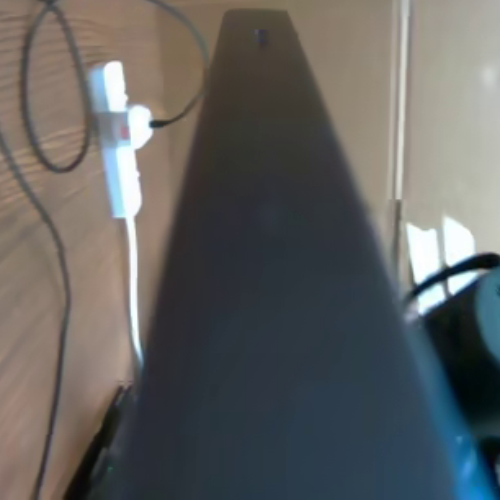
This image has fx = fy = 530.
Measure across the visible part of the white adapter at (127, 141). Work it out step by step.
True size ≈ 20.5 cm
Opposite edges: (113, 61), (139, 207)
Apparent size = sqrt((139 - 113)^2 + (207 - 61)^2) = 148 px
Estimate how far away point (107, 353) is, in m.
0.686
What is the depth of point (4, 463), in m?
0.450
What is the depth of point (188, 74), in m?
0.992
